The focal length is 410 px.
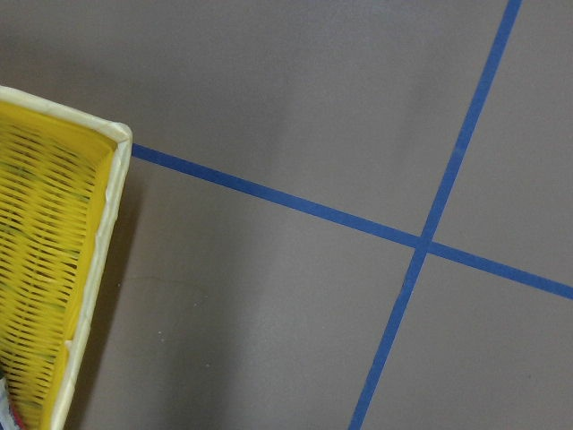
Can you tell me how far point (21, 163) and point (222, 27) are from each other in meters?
0.18

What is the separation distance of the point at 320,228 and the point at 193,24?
184mm

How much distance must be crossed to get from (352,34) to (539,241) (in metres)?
0.23

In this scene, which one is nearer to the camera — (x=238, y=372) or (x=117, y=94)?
(x=117, y=94)

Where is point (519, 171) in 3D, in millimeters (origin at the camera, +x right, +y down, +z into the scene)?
(187, -34, 330)

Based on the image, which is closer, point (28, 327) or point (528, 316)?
point (28, 327)

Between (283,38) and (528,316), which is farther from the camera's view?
(528,316)

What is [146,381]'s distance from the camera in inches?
13.42

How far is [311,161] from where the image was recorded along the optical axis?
1.068 ft

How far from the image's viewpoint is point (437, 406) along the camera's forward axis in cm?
35.2

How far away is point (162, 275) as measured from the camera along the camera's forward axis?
33.1cm

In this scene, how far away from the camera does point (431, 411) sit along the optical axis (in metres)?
0.35

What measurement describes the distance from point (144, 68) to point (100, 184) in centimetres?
10.1

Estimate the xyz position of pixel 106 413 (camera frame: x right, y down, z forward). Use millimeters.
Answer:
(-150, 166, 343)

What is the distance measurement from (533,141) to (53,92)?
1.235 ft

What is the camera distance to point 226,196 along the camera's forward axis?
326 millimetres

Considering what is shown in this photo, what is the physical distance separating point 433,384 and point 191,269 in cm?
22.6

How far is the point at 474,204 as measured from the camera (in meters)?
0.33

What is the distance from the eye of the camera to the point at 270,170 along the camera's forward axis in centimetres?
32.5

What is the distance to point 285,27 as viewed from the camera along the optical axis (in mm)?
314

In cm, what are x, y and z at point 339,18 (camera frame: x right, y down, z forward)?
(4.0, -14.8, 31.4)
